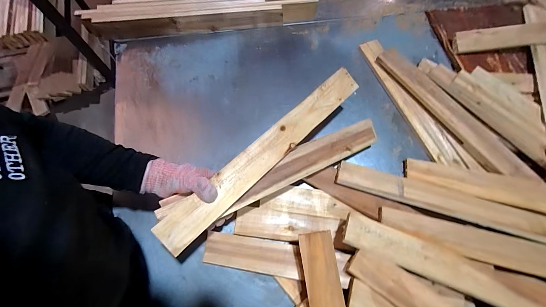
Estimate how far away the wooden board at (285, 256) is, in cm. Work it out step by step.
Edges: (204, 250), (349, 275)
True size ≈ 29.3 cm
Apparent size = √((349 − 204)² + (275 − 250)²) = 147 px
Focal length ≈ 240 px
Depth = focal length × true size ÷ apparent size = 240 × 29.3 ÷ 147 = 47.8 cm
